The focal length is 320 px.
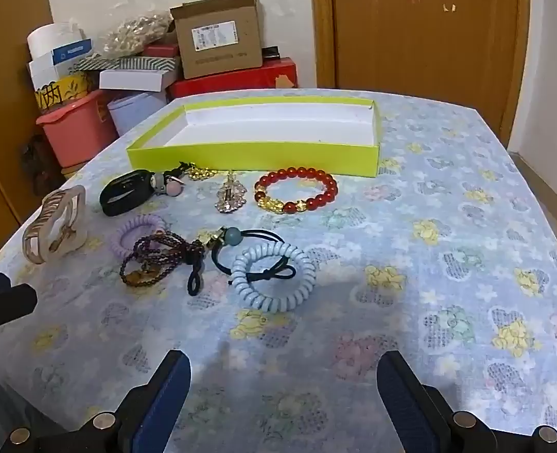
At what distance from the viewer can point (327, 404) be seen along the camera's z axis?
5.36 inches

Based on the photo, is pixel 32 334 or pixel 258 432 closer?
pixel 258 432

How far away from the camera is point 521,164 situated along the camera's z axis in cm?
117.1

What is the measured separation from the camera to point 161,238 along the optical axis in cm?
23.2

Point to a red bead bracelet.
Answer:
[295, 189]

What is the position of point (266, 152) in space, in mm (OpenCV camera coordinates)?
(-11, -72, 303)

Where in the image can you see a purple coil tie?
(134, 233)

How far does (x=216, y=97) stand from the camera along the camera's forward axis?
57.4 centimetres

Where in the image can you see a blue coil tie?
(270,280)

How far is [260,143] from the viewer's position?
29.7 centimetres

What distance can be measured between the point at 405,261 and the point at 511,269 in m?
0.088

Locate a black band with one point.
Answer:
(123, 195)

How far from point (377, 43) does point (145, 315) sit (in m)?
1.126

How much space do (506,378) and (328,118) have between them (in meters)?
0.366

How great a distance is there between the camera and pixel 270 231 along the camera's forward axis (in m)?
0.241

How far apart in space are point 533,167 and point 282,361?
1548 millimetres

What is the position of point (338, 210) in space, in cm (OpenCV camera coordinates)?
(4.8, -1.3, 25.3)

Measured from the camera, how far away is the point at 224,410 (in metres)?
0.137

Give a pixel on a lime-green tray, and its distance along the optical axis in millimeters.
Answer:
(252, 156), 310 millimeters

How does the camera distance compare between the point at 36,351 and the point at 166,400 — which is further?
the point at 36,351

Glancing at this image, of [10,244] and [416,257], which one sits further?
[10,244]

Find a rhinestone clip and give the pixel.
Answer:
(230,197)

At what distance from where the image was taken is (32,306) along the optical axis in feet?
0.488
